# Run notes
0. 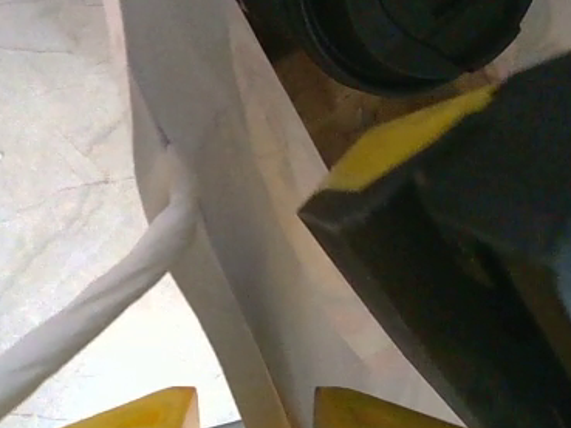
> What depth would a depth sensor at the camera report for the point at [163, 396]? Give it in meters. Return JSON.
{"answer_m": 0.086}
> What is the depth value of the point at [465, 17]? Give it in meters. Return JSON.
{"answer_m": 0.189}
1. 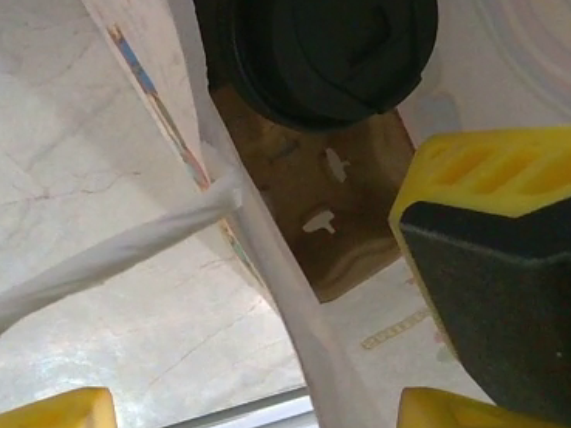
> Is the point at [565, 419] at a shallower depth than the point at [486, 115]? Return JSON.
{"answer": true}
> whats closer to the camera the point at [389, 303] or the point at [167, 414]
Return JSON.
{"answer": "point at [389, 303]"}
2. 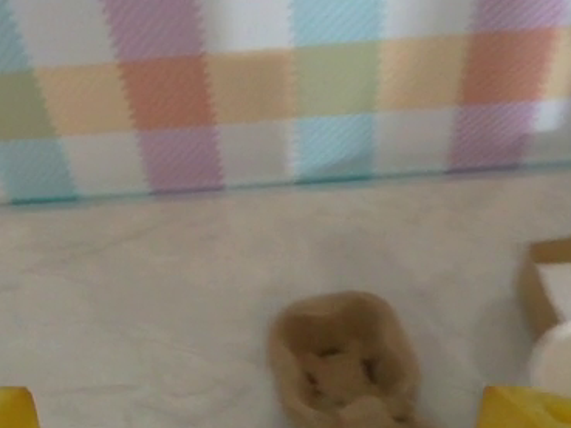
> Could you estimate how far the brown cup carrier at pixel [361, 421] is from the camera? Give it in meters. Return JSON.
{"answer_m": 0.433}
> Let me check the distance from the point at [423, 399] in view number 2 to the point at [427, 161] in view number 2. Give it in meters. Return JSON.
{"answer_m": 0.297}
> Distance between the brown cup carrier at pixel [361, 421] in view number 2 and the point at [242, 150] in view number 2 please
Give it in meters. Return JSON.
{"answer_m": 0.349}
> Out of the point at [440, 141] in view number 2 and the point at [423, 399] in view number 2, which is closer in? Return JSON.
{"answer": "point at [423, 399] in view number 2"}
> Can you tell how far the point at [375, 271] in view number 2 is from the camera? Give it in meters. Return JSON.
{"answer_m": 0.612}
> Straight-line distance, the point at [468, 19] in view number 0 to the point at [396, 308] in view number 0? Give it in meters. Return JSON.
{"answer_m": 0.150}
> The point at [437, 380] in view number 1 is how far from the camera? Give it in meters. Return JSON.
{"answer_m": 0.228}
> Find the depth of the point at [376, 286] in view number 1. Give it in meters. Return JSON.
{"answer_m": 0.318}
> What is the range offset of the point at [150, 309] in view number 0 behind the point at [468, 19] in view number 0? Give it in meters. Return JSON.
{"answer_m": 0.138}
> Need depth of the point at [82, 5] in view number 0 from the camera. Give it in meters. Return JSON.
{"answer_m": 0.290}
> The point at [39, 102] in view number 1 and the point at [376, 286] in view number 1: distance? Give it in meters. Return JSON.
{"answer_m": 0.201}
